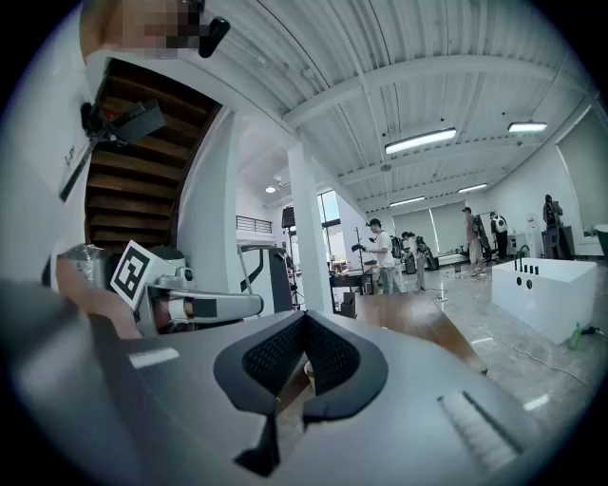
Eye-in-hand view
[INFO] line length the surface at (403, 173) to the surface at (175, 258): 14.3 ft
[INFO] line length the surface at (320, 239) to the surface at (422, 226): 15.1 ft
[INFO] line length the surface at (330, 185) to the surface at (257, 198): 19.5 ft
